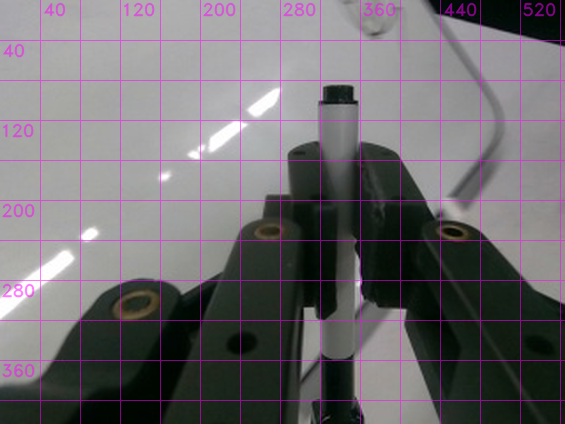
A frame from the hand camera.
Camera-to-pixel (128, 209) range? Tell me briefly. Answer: 19.1 centimetres from the camera.
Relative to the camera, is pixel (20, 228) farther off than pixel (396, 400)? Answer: Nope
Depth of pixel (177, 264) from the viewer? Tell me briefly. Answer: Depth: 19.4 centimetres.
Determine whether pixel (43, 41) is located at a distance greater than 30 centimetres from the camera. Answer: Nope
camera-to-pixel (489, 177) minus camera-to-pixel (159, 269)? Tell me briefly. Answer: Around 11.9 centimetres deeper.
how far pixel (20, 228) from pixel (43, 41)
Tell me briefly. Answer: Best guess: 8.9 centimetres.
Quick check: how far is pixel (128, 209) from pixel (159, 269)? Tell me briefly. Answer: Estimated: 3.3 centimetres.
